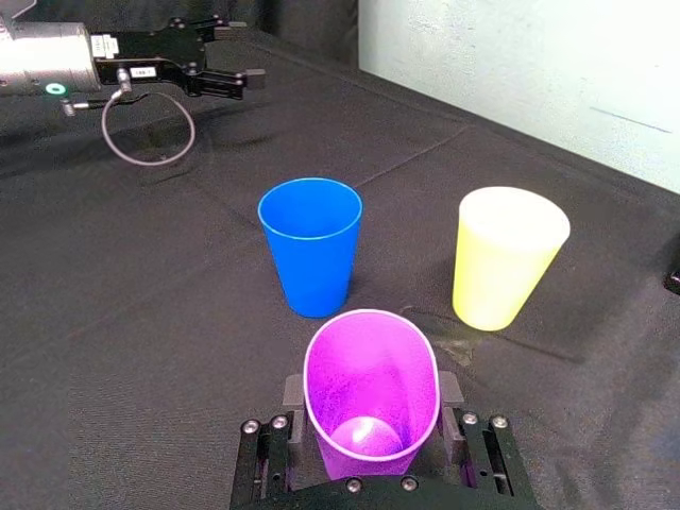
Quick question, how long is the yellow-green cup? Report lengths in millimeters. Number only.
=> 94
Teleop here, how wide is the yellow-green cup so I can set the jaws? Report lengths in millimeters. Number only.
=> 57
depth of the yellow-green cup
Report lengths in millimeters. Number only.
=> 236
